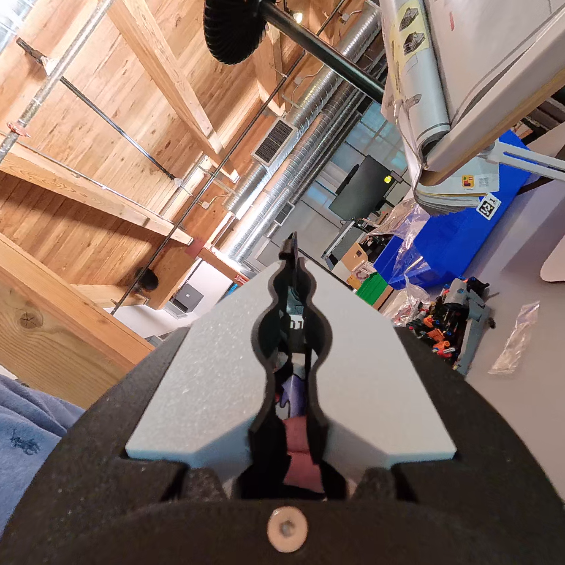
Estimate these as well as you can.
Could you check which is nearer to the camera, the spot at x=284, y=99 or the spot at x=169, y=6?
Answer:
The spot at x=169, y=6.
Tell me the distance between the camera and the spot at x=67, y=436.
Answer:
0.07 m.
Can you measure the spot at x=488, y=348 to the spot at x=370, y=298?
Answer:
1.72 m.
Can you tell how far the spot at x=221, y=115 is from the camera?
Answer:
4.68 m.
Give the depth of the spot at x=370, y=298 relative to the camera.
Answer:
2.05 m.
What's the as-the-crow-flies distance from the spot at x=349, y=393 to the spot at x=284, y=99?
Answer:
5.68 m.
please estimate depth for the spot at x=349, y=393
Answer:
0.07 m.
